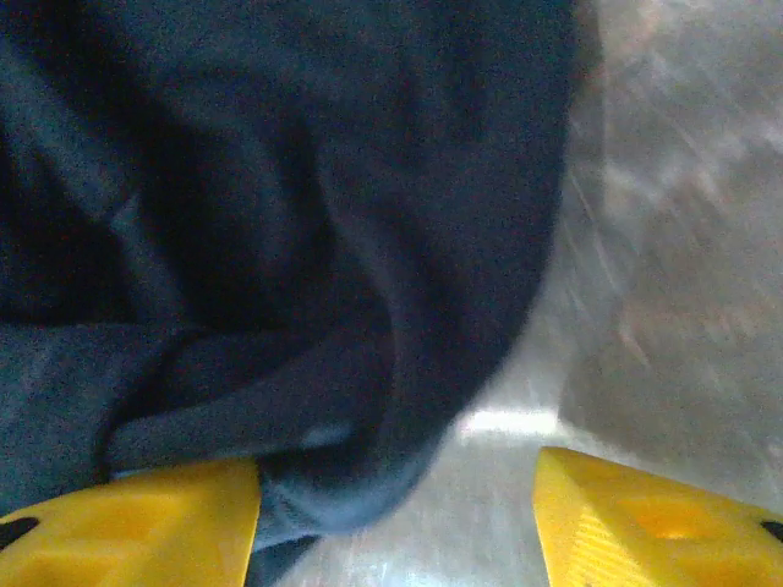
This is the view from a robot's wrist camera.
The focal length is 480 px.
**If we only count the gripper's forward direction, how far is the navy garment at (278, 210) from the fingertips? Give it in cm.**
3.4

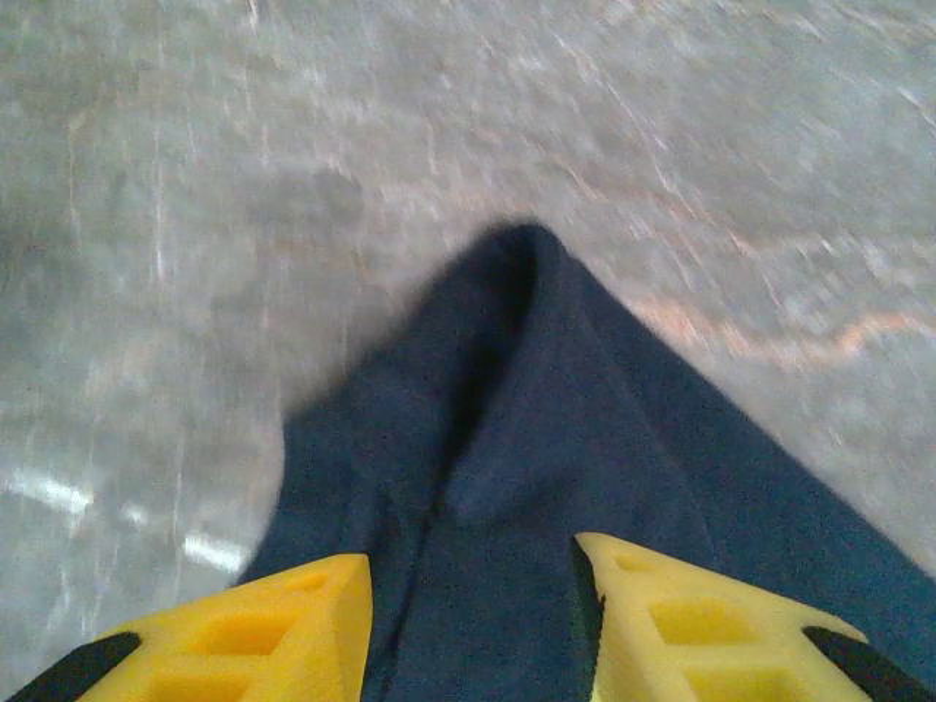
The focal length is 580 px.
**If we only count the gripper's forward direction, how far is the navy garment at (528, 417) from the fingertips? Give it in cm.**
7.6

